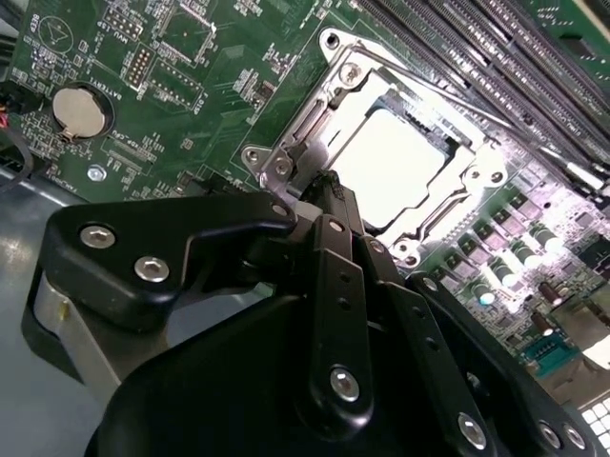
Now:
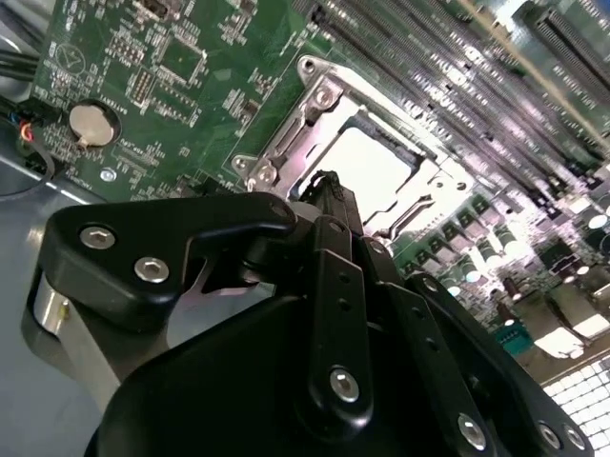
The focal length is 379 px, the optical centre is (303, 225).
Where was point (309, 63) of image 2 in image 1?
[332, 37]
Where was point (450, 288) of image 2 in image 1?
[481, 295]
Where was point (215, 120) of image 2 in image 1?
[224, 105]
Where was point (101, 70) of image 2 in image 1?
[92, 48]
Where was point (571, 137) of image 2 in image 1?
out of view
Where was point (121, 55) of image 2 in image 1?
[116, 29]
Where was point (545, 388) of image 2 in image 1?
[597, 406]
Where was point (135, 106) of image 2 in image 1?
[131, 90]
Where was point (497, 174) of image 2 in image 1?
[535, 163]
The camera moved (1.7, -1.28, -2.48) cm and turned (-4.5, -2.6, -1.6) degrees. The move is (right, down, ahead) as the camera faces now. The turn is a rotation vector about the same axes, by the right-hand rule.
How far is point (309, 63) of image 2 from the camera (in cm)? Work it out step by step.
In image 1: (332, 37)
Lens distortion: small
Without the rotation = (332, 37) rotated by (4.5, 2.6, 1.6) degrees = (357, -2)
Disparity in y = -2 - 63 = -65 px
Pixels from centre = -2 - 225 = -227 px
Depth = (focal length × move down - pixels from centre × move ahead) / disparity = (379 × (-1.28) - (-227) × (-2.48)) / (-65) = (-485.12 - 562.96) / (-65) = -1048.08 / (-65) = 16.1 cm
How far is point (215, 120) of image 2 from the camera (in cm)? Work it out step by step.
In image 1: (224, 105)
Lens distortion: small
Without the rotation = (224, 105) rotated by (4.5, 2.6, 1.6) degrees = (244, 71)
Disparity in y = 71 - 120 = -49 px
Pixels from centre = 71 - 225 = -154 px
Depth = (focal length × move down - pixels from centre × move ahead) / disparity = (379 × (-1.28) - (-154) × (-2.48)) / (-49) = (-485.12 - 381.92) / (-49) = -867.04 / (-49) = 17.7 cm
